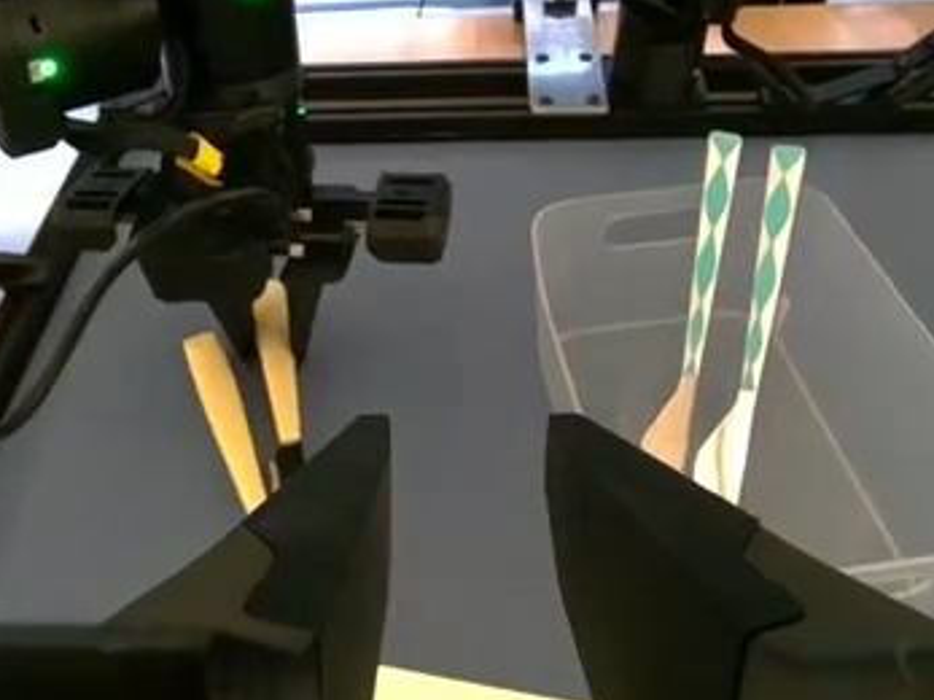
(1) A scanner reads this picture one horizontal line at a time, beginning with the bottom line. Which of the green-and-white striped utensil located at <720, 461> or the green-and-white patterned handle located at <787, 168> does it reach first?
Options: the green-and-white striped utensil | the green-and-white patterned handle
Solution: the green-and-white striped utensil
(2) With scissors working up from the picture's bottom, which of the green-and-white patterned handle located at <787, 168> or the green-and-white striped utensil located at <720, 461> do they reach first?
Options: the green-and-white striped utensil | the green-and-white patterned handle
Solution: the green-and-white striped utensil
